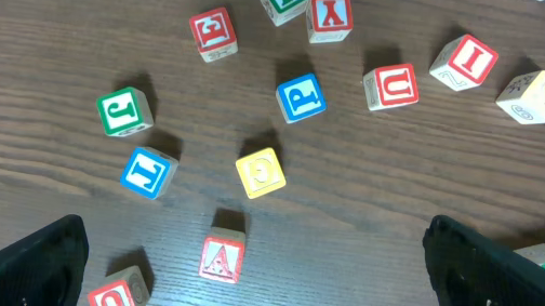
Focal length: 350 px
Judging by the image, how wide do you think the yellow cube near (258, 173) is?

3.1 centimeters

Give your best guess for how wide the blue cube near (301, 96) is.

3.4 centimeters

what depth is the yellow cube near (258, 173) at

26.1 centimeters

